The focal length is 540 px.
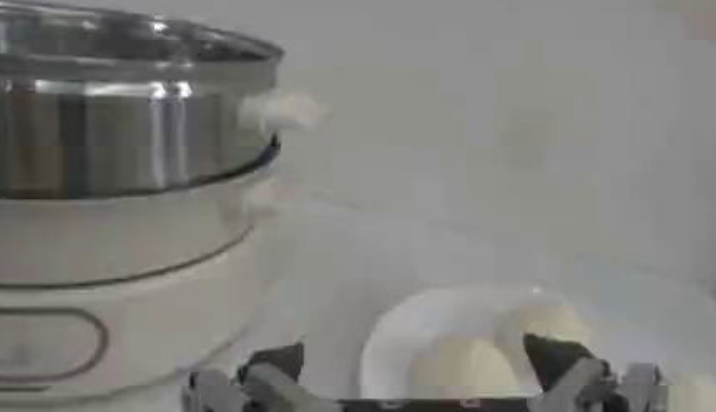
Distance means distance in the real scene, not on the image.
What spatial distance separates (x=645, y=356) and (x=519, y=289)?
133 mm

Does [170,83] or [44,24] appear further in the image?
[44,24]

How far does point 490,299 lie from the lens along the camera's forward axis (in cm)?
52.2

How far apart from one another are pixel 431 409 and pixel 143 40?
0.439m

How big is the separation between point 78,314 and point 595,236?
58.9 cm

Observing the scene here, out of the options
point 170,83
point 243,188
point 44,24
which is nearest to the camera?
point 170,83

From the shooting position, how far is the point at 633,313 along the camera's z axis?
573mm

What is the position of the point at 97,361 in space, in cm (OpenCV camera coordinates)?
(-16.0, 9.6, 33.9)

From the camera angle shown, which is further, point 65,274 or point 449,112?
point 449,112

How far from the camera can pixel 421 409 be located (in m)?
0.130

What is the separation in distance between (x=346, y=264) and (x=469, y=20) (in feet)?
1.052

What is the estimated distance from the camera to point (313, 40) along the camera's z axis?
2.234ft

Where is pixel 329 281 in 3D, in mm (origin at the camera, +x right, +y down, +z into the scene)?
(-30, 83, 597)

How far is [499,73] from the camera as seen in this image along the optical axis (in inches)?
25.40

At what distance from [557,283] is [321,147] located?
1.121 feet

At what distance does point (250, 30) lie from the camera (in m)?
0.694

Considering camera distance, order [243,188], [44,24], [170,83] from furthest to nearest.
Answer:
1. [44,24]
2. [243,188]
3. [170,83]

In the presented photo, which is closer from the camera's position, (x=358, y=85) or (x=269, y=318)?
(x=269, y=318)

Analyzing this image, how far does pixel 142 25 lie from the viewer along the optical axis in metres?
0.469

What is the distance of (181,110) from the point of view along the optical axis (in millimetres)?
311

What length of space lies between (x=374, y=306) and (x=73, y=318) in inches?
11.60

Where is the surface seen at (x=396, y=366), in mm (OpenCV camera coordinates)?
(30, 125, 417)

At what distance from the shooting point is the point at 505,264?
0.669 meters
